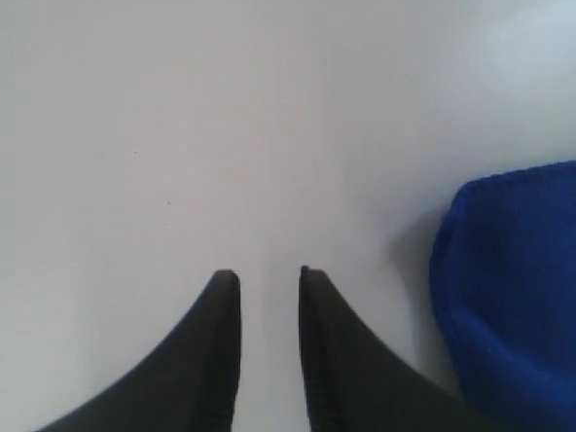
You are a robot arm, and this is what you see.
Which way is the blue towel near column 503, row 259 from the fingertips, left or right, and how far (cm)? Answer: 8.8 centimetres right.
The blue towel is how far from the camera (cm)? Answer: 18.0 centimetres.
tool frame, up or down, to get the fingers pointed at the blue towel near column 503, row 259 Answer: Down.
